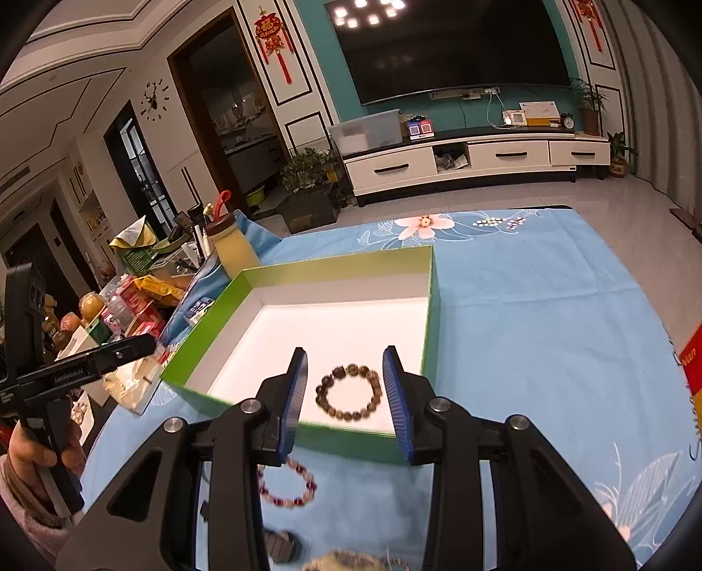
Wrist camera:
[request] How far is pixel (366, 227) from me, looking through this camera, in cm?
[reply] That's 53.0 centimeters.
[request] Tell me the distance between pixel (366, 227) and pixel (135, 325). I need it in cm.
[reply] Somewhere around 57.2 centimeters.
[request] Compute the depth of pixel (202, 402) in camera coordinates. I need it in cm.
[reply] 22.2 centimeters from the camera.
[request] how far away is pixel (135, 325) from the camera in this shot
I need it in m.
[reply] Depth: 0.481 meters.
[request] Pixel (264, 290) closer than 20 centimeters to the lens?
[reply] Nope.
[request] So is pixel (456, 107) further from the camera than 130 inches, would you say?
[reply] Nope.
